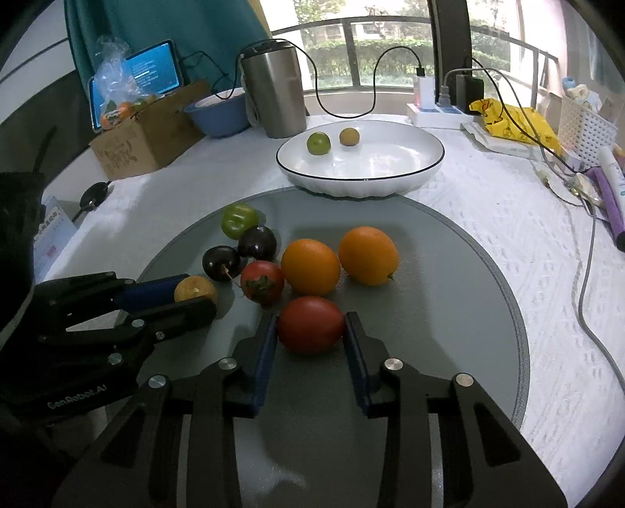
The additional distance from the camera to the point at (232, 233), beyond the point at (289, 255), is 5 centimeters.
